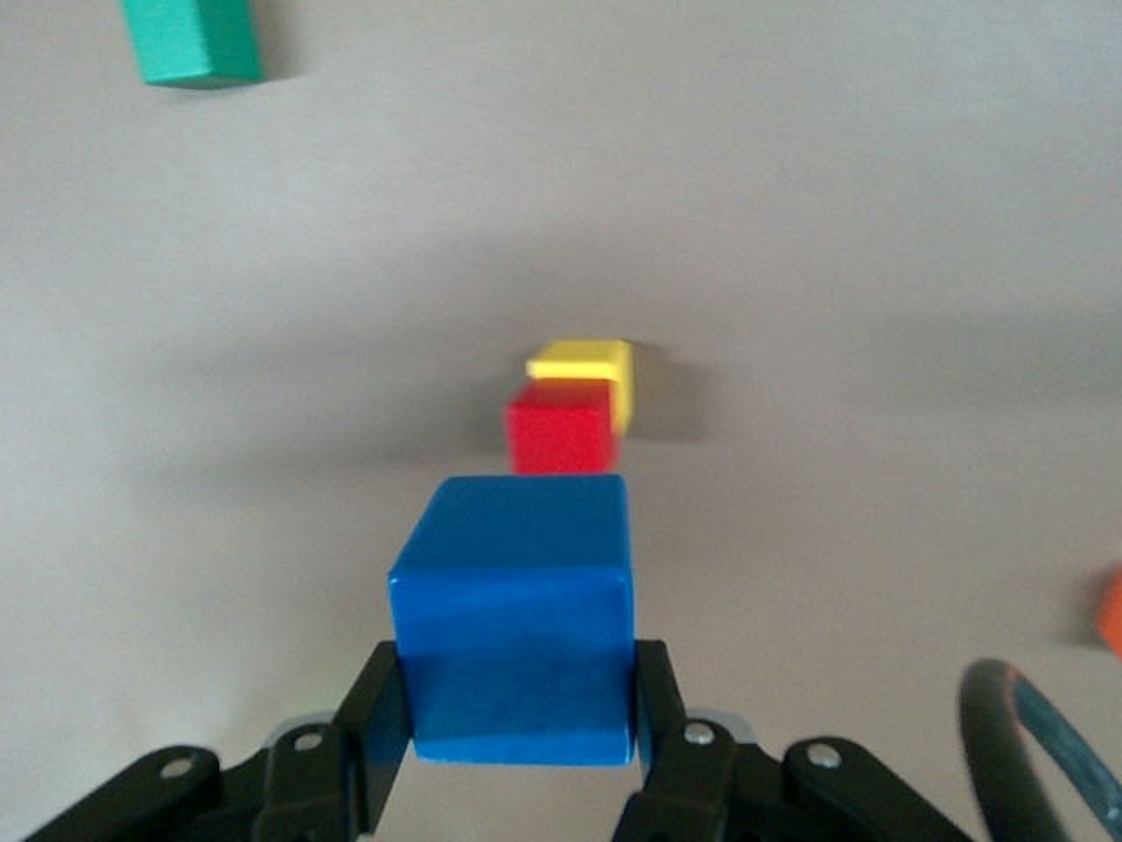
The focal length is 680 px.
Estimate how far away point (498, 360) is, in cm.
45.2
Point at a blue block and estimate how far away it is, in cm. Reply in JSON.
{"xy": [512, 600], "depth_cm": 13.4}
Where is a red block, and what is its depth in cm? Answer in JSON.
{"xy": [558, 421], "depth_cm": 35.5}
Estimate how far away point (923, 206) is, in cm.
35.6
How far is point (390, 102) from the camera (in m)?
0.405
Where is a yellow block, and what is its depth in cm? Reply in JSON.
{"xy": [567, 358], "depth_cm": 39.7}
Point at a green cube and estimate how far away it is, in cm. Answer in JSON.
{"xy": [188, 42], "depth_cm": 37.2}
